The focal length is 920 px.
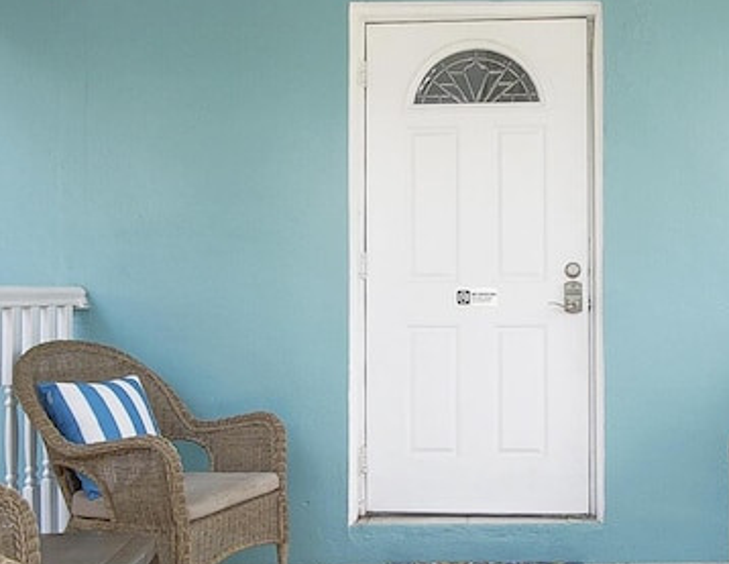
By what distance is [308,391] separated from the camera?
11.9ft

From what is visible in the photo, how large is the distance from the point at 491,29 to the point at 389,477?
1.85m

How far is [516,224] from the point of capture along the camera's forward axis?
144 inches

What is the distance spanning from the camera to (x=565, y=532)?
3.48m

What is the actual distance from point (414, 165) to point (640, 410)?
1321mm

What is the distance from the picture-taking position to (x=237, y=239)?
3.70 m

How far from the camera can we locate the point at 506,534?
11.5 feet

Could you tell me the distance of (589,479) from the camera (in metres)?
3.59

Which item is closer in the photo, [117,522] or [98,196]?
[117,522]

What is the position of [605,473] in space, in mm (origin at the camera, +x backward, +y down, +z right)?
(-3488, 747, 942)

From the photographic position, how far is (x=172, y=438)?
11.5 ft

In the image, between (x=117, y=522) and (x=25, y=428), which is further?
(x=25, y=428)

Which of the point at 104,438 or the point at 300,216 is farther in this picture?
the point at 300,216

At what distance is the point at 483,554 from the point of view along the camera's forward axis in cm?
349

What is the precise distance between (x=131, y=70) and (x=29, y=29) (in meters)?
0.44

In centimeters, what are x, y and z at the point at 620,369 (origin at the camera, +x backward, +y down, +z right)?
(-350, 34, 100)

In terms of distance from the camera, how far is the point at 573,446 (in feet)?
11.8

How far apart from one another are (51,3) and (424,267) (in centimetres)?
181

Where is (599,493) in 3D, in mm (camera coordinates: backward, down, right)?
(-3524, 835, 927)

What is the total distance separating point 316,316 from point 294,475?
2.06 feet

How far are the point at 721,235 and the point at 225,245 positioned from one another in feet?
6.39
